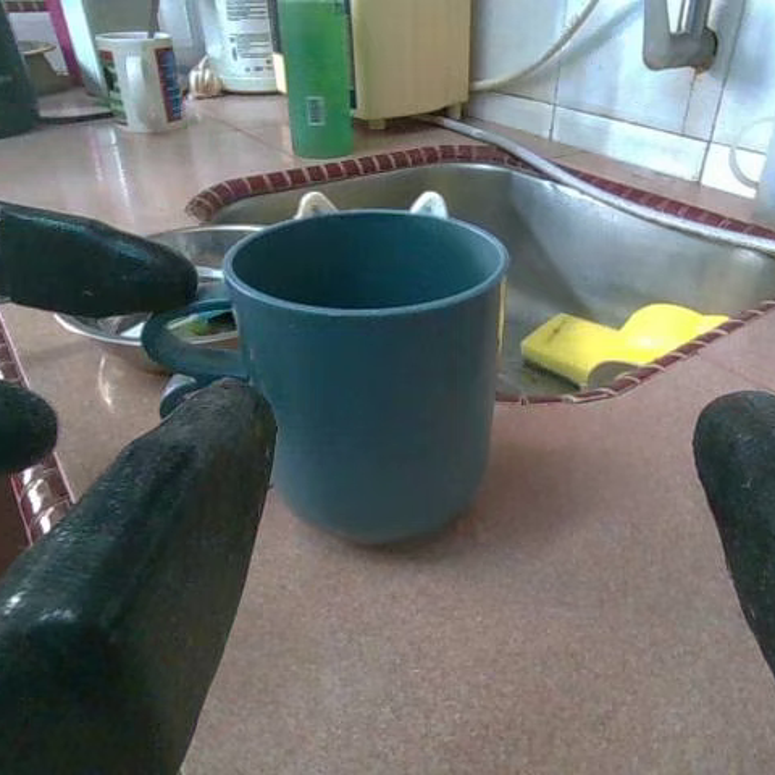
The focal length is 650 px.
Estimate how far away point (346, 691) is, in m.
0.179
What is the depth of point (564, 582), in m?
0.211
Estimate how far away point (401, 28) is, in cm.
67.7
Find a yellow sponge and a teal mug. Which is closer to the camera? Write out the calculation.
Yellow sponge: at (570, 347), depth ≈ 59.4 cm
Teal mug: at (352, 351), depth ≈ 16.3 cm
Compare the depths: 16.3 < 59.4
Answer: teal mug
